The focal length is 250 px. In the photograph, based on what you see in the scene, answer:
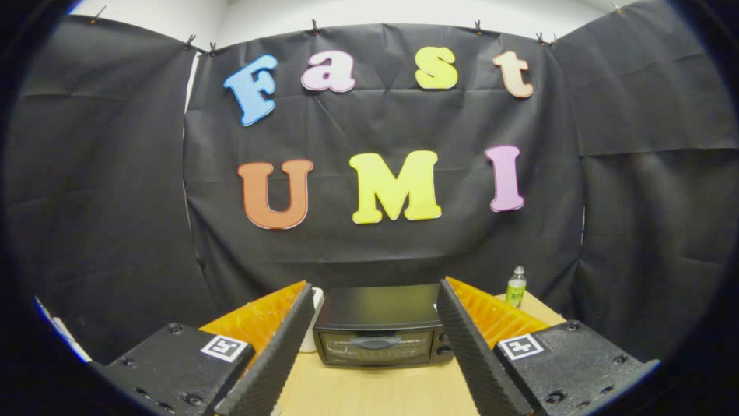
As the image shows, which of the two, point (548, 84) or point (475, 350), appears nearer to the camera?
point (475, 350)

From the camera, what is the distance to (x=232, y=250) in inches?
35.62

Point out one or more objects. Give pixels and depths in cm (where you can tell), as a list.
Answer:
- black toaster oven [382,327]: 50.7 cm
- wooden table [370,409]
- small green bottle [516,286]: 66.8 cm

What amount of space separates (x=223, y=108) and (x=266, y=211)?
1.853ft

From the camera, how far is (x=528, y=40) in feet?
2.867

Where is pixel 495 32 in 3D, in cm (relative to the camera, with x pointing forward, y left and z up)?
(89.1, -69.2, 107.8)

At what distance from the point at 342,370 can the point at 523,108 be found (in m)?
1.360

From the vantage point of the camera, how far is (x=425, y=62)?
92.9cm

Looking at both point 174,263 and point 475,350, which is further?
point 174,263

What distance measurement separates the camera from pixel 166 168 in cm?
73.8

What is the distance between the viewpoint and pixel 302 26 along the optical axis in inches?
34.90

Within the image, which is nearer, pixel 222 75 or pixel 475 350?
pixel 475 350

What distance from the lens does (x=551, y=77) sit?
34.27 inches

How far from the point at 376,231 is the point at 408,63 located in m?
0.852

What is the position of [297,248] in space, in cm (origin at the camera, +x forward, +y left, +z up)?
(95.7, 28.5, -18.9)

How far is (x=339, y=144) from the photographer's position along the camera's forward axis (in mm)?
956

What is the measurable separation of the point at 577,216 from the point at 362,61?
1343mm

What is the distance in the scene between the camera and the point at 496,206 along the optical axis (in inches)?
37.68
